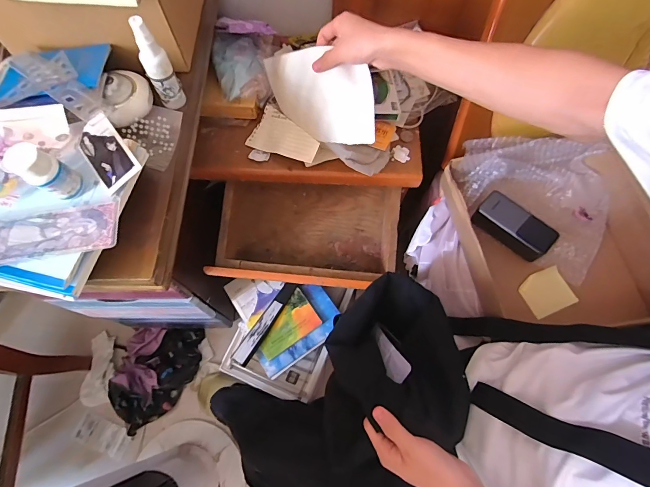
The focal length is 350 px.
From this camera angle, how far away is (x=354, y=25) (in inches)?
17.52

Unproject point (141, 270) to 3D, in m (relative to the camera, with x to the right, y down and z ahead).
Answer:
(-0.206, 0.030, 0.392)

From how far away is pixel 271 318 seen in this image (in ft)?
2.624

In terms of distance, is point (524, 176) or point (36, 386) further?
point (36, 386)

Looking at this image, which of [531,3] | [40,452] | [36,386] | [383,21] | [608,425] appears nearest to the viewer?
[608,425]

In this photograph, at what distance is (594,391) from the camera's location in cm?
37.8

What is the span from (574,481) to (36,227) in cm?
60.4

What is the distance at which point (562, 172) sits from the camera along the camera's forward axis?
665mm

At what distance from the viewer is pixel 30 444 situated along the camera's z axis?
0.981 m

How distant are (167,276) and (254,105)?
1.186 ft

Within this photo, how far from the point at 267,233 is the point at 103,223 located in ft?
1.388

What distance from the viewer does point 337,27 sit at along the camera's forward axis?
0.471 meters

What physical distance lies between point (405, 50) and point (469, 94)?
0.094 metres

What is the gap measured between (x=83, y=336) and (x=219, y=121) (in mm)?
1107

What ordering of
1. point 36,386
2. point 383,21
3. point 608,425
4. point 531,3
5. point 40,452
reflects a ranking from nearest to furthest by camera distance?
point 608,425 → point 531,3 → point 383,21 → point 40,452 → point 36,386

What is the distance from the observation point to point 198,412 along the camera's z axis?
1.038 metres

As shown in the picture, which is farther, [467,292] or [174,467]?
[174,467]

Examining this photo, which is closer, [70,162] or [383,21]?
[70,162]

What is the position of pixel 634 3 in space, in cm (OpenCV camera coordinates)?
(46.3, -36.0, 52.2)

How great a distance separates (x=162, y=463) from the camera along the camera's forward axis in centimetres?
88.0

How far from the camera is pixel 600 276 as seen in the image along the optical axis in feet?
1.999

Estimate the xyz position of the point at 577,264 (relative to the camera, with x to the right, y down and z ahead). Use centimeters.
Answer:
(44.7, 3.7, 61.7)

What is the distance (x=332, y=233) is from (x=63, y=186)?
512 millimetres
